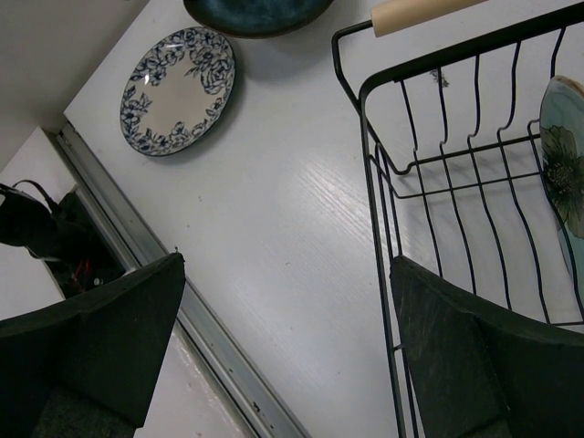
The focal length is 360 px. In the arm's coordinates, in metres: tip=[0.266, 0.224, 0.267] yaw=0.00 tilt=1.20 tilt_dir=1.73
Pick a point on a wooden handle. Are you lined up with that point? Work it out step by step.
Wooden handle: pixel (392, 15)
Spot straight below the gripper: (386, 301)
Gap right in the picture ~ 0.048 m
Gap up in the picture ~ 0.158 m
Picture right, in the arm's axes = (cos(yaw), sin(yaw)) = (cos(0.00), sin(0.00)) = (1.000, 0.000)
Picture up, in the arm's axes = (-sin(yaw), cos(yaw)) = (0.000, 1.000)
Move = gap right * picture right + gap up * picture up = 0.048 * (1.000, 0.000) + 0.158 * (0.000, 1.000) = (0.048, 0.158) m
Target = tip + move = (0.266, 0.224) + (0.048, 0.158) = (0.314, 0.382) m
Length of the move = sqrt(0.048**2 + 0.158**2) = 0.165 m
Lined up (within 0.02 m)? 0.165 >= 0.02, so no
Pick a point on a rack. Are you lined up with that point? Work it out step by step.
Rack: pixel (449, 195)
Spot straight below the gripper: (386, 301)
Gap right in the picture ~ 0.072 m
Gap up in the picture ~ 0.105 m
Picture right, in the arm's axes = (cos(yaw), sin(yaw)) = (cos(0.00), sin(0.00)) = (1.000, 0.000)
Picture up, in the arm's axes = (-sin(yaw), cos(yaw)) = (0.000, 1.000)
Move = gap right * picture right + gap up * picture up = 0.072 * (1.000, 0.000) + 0.105 * (0.000, 1.000) = (0.072, 0.105) m
Target = tip + move = (0.266, 0.224) + (0.072, 0.105) = (0.338, 0.329) m
Length of the move = sqrt(0.072**2 + 0.105**2) = 0.127 m
Lined up (within 0.02 m)? 0.127 >= 0.02, so no
